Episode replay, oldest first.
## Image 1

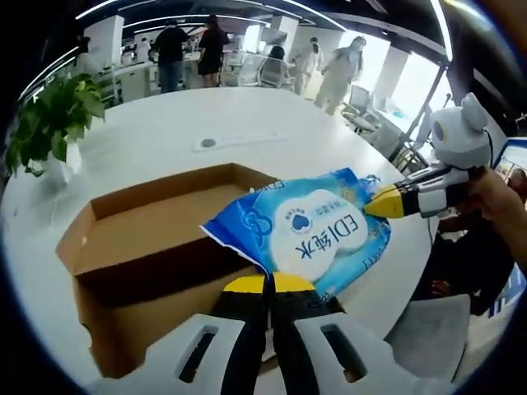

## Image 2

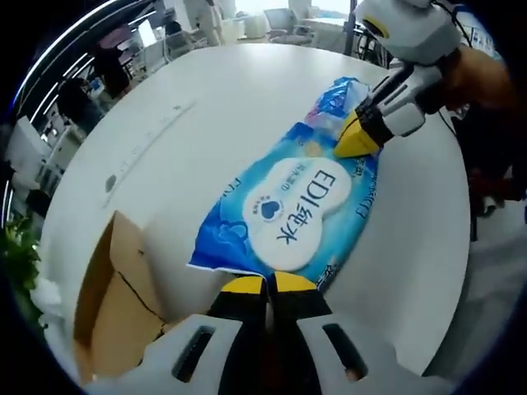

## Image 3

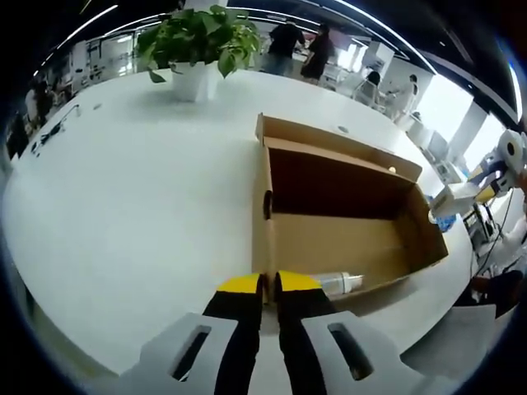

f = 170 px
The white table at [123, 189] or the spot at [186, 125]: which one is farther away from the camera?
The spot at [186, 125] sits farther back.
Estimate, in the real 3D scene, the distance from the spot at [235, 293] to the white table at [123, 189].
It comes to 255 mm.
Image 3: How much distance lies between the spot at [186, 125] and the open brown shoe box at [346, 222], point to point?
The distance is about 380 mm.
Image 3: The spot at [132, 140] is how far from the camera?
277 mm, roughly.
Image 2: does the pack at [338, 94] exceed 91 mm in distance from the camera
Yes
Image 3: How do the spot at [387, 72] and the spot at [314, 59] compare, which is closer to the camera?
The closer one is the spot at [314, 59].
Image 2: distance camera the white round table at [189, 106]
It's 298 mm away.
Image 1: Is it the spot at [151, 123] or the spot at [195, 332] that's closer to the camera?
Going with the spot at [195, 332].
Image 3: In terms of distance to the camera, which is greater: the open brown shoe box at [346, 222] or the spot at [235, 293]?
The open brown shoe box at [346, 222] sits farther back.
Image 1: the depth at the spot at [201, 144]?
Roughly 424 mm from the viewpoint.
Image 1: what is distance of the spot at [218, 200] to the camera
The depth is 279 mm.
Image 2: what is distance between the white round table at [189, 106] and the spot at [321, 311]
Best guess: 383 mm.
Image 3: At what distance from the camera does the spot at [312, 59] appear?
1929 mm.
